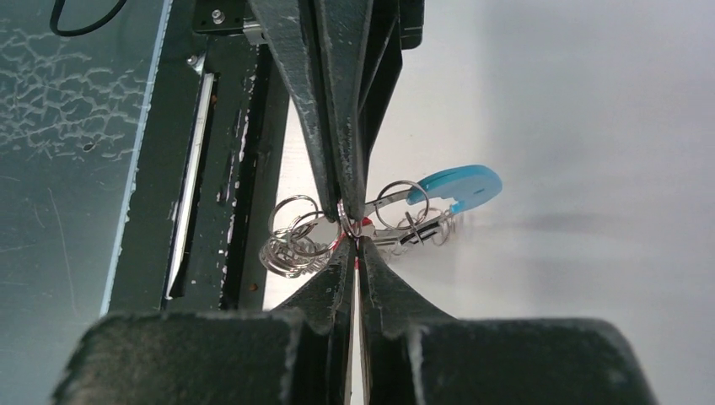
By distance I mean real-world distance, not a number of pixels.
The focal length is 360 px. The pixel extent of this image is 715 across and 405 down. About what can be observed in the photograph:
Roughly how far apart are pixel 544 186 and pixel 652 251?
90 millimetres

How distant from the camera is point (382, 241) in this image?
0.296 m

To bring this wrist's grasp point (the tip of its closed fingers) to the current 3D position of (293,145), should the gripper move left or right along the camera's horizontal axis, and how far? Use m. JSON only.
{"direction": "left", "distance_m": 0.063}

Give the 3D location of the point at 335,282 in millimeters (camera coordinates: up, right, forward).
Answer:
(-21, -7, 96)

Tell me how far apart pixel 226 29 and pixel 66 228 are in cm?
27.0

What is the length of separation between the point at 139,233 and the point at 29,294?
14.2 centimetres

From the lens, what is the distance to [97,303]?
0.357 meters

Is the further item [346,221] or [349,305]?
[346,221]

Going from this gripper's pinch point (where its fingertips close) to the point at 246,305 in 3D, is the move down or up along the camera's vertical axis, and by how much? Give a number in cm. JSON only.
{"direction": "down", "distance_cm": 8.0}

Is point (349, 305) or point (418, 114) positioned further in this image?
point (418, 114)

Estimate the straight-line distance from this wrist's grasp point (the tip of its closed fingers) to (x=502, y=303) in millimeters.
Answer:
188

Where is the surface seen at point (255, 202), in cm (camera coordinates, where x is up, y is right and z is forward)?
(0.1, -10.4, 35.7)

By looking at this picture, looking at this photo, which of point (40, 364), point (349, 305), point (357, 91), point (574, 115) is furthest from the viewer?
point (40, 364)

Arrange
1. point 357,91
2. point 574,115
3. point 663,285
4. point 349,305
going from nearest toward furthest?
point 349,305 < point 357,91 < point 663,285 < point 574,115

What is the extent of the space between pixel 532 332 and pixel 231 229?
1.112ft

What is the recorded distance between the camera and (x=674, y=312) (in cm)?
26.2

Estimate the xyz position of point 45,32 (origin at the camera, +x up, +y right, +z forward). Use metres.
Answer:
(0.208, -0.386, 0.439)

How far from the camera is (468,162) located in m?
0.312

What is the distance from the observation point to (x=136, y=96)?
394 mm

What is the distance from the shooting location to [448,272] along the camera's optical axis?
29.8cm

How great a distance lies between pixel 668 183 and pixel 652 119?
0.176 feet

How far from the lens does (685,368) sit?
0.255 meters

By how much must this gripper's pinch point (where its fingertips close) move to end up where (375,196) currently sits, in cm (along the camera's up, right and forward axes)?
(2.3, 1.5, 17.3)

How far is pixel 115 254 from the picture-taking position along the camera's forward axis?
1.190ft

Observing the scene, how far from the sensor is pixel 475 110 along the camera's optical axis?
31.9cm

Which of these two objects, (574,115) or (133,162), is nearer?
(574,115)

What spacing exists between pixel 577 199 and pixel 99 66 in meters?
0.515
